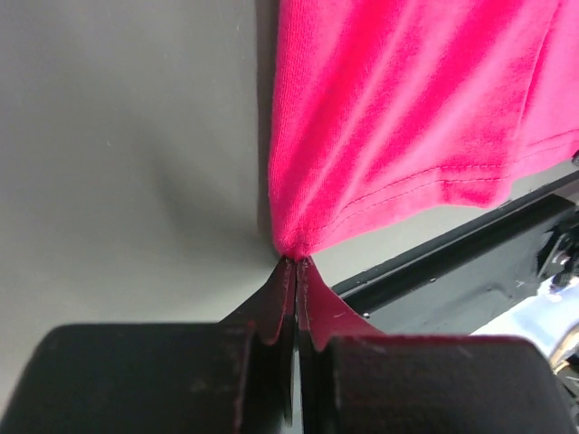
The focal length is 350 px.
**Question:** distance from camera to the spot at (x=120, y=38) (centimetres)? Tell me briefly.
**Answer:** Estimated at 7.9 cm.

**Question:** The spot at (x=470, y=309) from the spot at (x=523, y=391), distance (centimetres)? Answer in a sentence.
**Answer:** I'd say 29.5 cm.

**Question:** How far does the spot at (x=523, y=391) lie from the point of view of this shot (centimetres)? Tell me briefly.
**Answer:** Roughly 3.0 cm.

